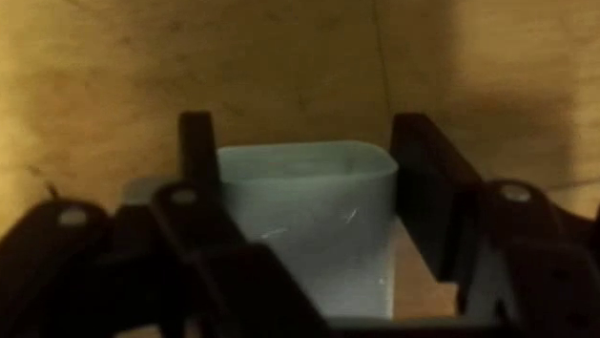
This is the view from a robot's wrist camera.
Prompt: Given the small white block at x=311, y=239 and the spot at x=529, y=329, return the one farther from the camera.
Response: small white block at x=311, y=239

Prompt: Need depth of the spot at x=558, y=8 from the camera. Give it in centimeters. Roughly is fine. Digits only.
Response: 18

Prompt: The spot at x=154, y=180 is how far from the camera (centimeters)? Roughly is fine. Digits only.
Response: 17

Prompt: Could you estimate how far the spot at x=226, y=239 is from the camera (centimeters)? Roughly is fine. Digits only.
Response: 11

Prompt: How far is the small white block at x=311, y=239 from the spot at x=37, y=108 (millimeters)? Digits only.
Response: 76

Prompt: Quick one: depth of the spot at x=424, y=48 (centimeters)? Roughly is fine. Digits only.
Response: 18

